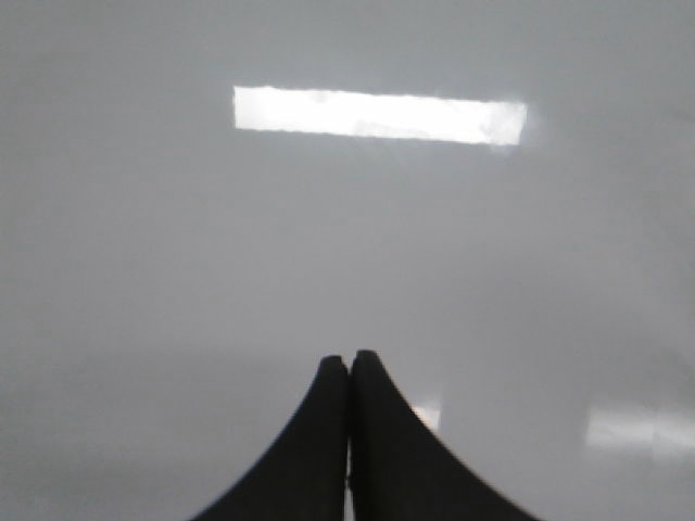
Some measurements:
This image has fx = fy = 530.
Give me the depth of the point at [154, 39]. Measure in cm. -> Roughly 32.9 centimeters.
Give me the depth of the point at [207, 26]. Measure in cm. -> Roughly 33.6 centimeters.
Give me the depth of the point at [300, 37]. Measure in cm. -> Roughly 34.0 centimeters.
